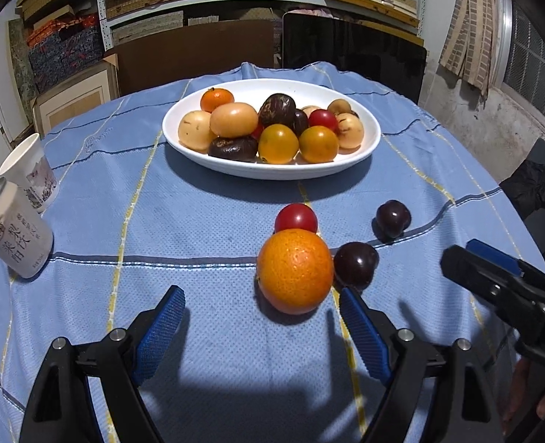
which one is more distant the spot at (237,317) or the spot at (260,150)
the spot at (260,150)
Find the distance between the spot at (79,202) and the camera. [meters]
0.183 m
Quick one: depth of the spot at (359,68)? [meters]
1.736 m
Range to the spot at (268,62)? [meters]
0.994 m
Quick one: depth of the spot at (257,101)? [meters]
0.311 m
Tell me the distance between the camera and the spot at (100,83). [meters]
0.744 m
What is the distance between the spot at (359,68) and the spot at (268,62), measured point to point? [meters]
1.322 m
